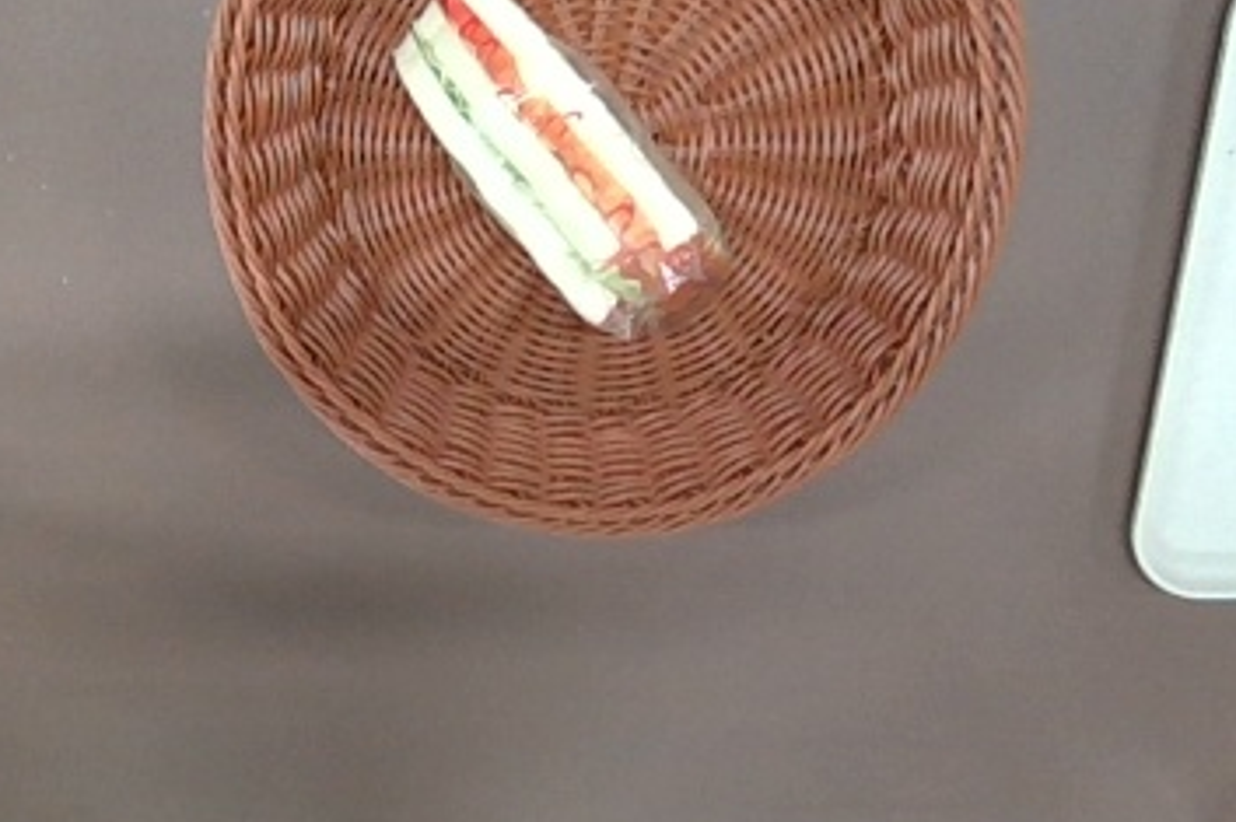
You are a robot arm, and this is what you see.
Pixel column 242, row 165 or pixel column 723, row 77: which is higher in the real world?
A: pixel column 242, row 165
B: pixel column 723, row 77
A
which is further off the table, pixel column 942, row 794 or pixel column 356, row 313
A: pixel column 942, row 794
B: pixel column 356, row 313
B
